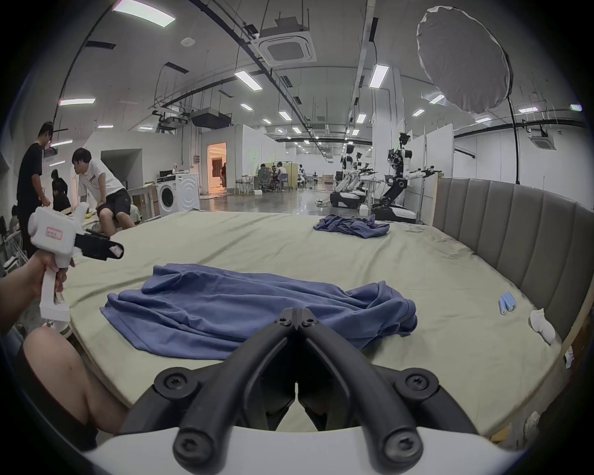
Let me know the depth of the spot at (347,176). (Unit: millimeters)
It's 3920 millimeters away.

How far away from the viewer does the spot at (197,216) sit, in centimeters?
It's about 107.5 centimeters away.

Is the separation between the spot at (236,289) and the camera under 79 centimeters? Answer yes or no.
Yes.

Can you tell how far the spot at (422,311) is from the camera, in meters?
It's 0.293 meters away.

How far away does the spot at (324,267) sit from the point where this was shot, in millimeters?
Maybe 481 millimeters.

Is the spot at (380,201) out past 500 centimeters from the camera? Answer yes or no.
No.

